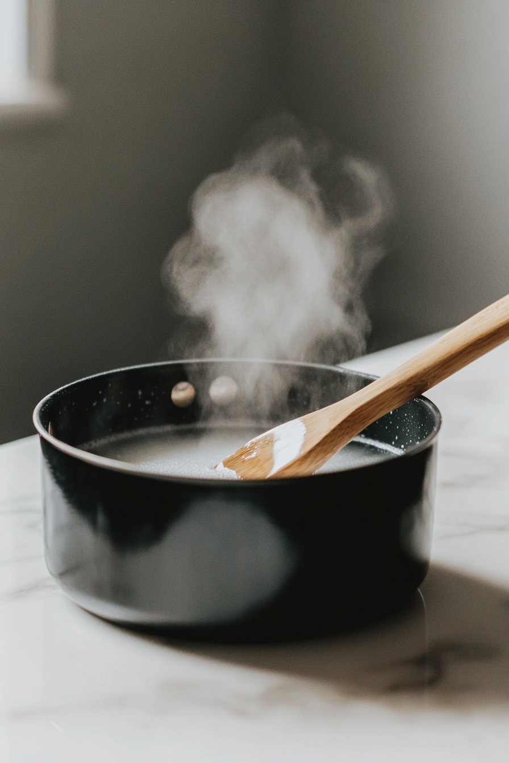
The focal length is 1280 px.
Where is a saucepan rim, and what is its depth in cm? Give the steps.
Pixel: (215, 483)
Edges: (35, 425), (441, 422)
Span in pixels = √((441 − 35)² + (425 − 422)²) = 406 px
Real span ≈ 18.3 cm
Depth = focal length × real span / span in pixels = 1280 × 18.3 / 406 = 57.7 cm
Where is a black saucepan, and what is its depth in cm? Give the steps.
Pixel: (232, 522)
Edges: (46, 491), (430, 531)
Span in pixels = √((430 − 46)² + (531 − 491)²) = 386 px
Real span ≈ 17.6 cm
Depth = focal length × real span / span in pixels = 1280 × 17.6 / 386 = 58.4 cm
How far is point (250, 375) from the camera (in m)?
0.751
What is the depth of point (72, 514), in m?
0.592
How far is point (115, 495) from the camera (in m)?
0.572
